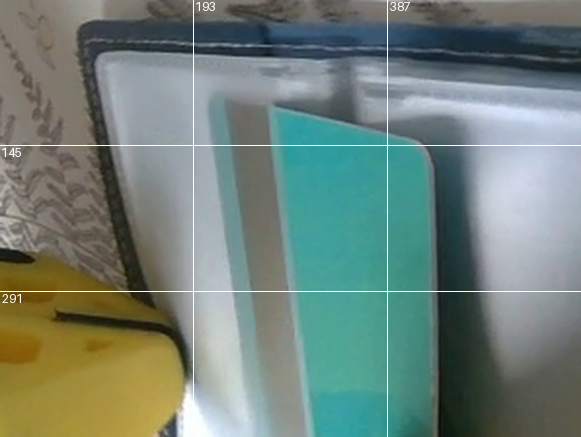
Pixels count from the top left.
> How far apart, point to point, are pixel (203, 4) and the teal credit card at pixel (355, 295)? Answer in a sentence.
The distance separating pixel (203, 4) and the teal credit card at pixel (355, 295) is roughly 58 mm.
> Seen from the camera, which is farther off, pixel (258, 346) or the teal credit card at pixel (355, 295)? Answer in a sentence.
Between pixel (258, 346) and the teal credit card at pixel (355, 295), the more distant from the lens is pixel (258, 346).
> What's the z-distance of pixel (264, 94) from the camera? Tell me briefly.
Measured from the camera, pixel (264, 94) is 106 mm away.
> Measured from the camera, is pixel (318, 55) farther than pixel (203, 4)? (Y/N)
N
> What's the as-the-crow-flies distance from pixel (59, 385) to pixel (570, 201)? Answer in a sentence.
Pixel (570, 201) lies at a distance from pixel (59, 385) of about 93 mm.
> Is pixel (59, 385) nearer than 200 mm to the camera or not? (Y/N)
Y
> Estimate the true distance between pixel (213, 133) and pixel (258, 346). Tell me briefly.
As the crow flies, pixel (213, 133) to pixel (258, 346) is 34 mm.
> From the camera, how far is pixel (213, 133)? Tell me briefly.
The camera depth at pixel (213, 133) is 119 mm.
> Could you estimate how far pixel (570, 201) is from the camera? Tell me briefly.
The picture puts pixel (570, 201) at a depth of 70 mm.
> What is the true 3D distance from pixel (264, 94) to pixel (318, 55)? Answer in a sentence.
The actual distance between pixel (264, 94) and pixel (318, 55) is close to 11 mm.
